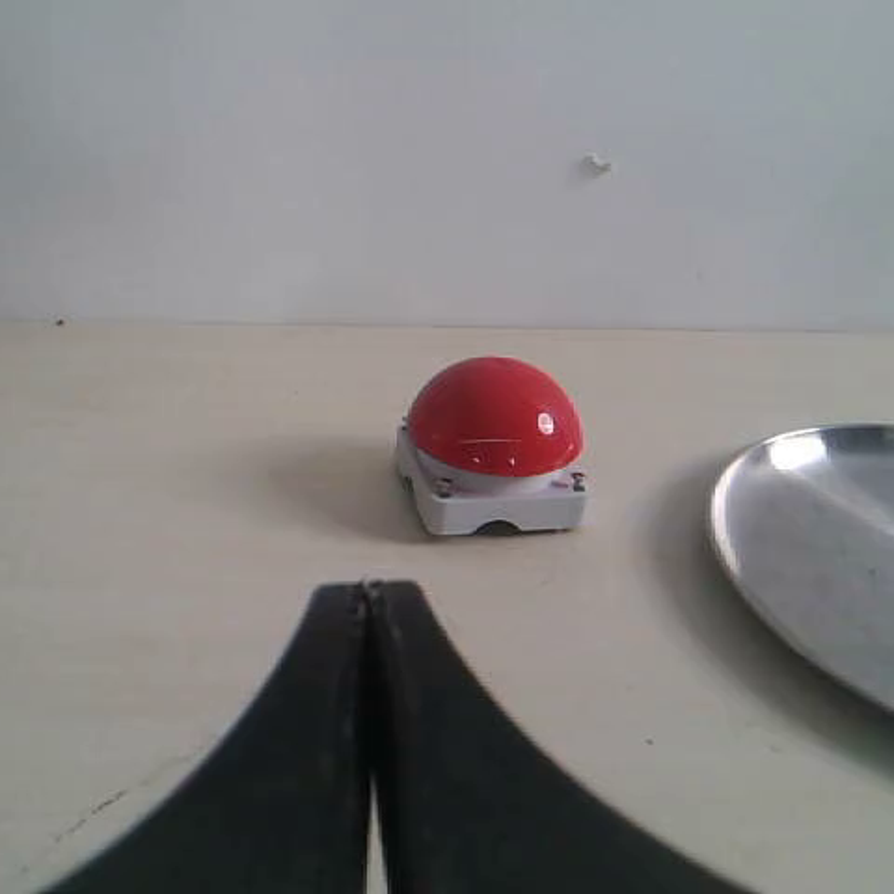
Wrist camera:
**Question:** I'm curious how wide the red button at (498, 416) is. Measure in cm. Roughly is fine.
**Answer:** About 10 cm across.

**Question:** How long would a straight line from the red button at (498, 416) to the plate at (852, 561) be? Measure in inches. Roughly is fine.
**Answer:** It comes to 7 in.

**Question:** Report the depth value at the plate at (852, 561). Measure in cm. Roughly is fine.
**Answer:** Maybe 45 cm.

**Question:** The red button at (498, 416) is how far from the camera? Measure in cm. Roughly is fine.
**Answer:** Its depth is about 46 cm.

